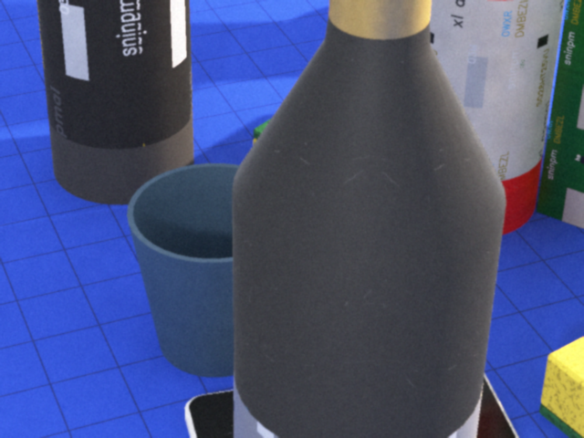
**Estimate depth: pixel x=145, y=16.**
0.780 m

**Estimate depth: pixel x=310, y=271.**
0.422 m

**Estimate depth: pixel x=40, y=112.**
0.932 m

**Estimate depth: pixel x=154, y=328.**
0.754 m

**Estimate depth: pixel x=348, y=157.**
0.413 m

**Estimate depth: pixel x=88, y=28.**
0.779 m

